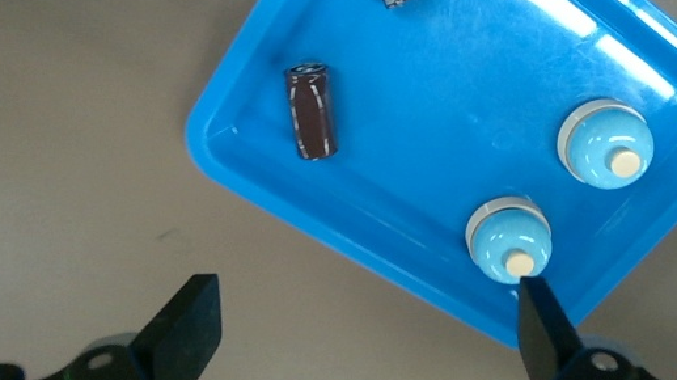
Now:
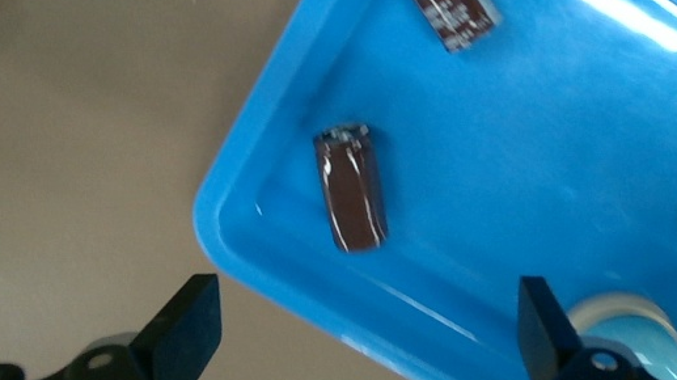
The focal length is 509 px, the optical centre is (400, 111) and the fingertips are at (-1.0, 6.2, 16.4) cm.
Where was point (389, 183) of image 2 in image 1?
[339, 108]
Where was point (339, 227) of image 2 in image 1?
[302, 141]
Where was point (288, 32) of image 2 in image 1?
out of view
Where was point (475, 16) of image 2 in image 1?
out of view
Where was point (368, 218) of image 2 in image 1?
[324, 134]
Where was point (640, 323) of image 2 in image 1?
[522, 215]
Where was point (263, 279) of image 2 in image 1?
[241, 182]
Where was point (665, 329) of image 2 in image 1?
[541, 221]
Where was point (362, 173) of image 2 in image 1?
[320, 100]
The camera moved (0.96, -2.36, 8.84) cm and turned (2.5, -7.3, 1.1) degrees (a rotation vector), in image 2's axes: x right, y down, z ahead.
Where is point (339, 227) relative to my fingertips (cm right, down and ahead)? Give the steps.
Same point in image 1: (302, 141)
Lens distortion: small
Corrected for the turn = (302, 141) rotated by (-2.5, 7.3, -1.1) degrees = (369, 164)
Disparity in y = 164 - 227 = -63 px
Pixels from centre = 164 - 111 = 53 px
Depth = (focal length × move down - pixels from centre × move ahead) / disparity = (509 × (-2.36) - 53 × 8.84) / (-63) = (-1201.24 - 468.52) / (-63) = -1669.76 / (-63) = 26.5 cm
Right of the camera = (x - centre x) × depth / focal length = (339 - 400) × 26.5 / 509 = -3.2 cm
Down from the camera = (y - centre y) × depth / focal length = (227 - 111) × 26.5 / 509 = 6.0 cm
Offset = (right, down, depth) - fingertips = (-3.2, 6.0, 26.5) - (-1.0, 6.2, 16.4) = (-2.2, -0.2, 10.1) cm
Between the fingers? no
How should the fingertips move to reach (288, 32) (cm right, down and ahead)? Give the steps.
Same point in image 1: out of view, so can't triangulate
Depth by eye ≈ 22.8 cm
Right of the camera = (x - centre x) × depth / focal length = (288 - 400) × 22.8 / 509 = -5.0 cm
Down from the camera = (y - centre y) × depth / focal length = (32 - 111) × 22.8 / 509 = -3.5 cm
Offset = (right, down, depth) - fingertips = (-5.0, -3.5, 22.8) - (-1.0, 6.2, 16.4) = (-4.0, -9.7, 6.4) cm
Between the fingers? no
